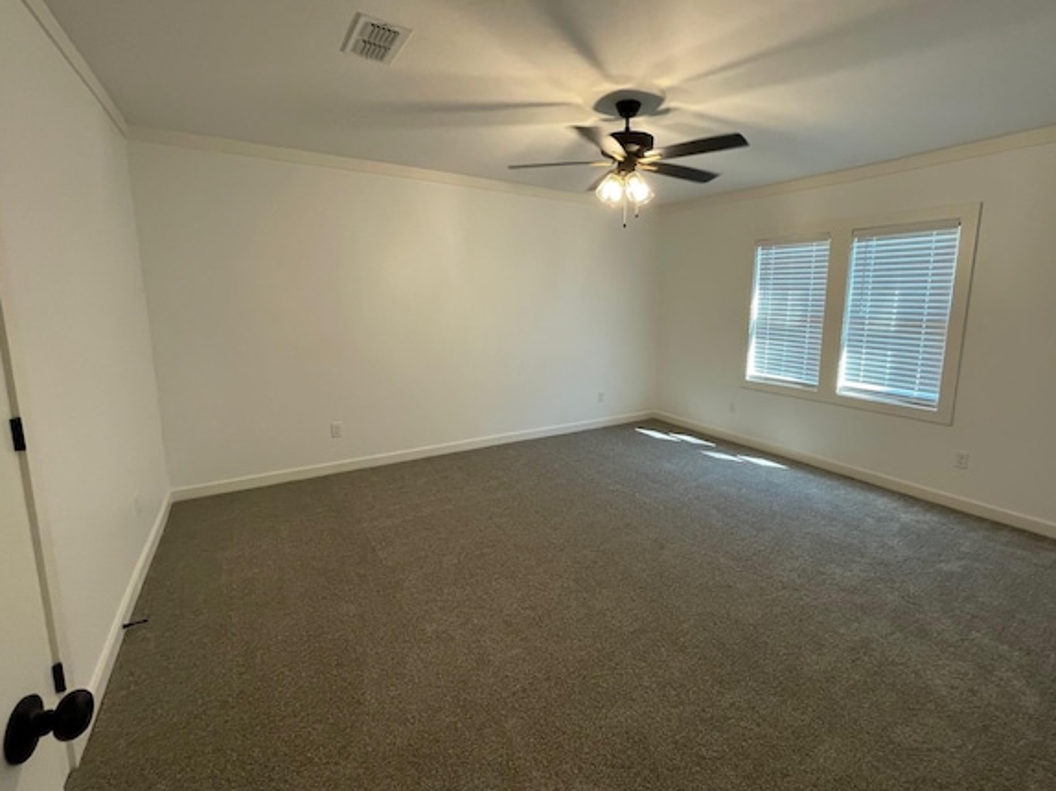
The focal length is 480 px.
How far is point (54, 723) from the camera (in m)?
0.63
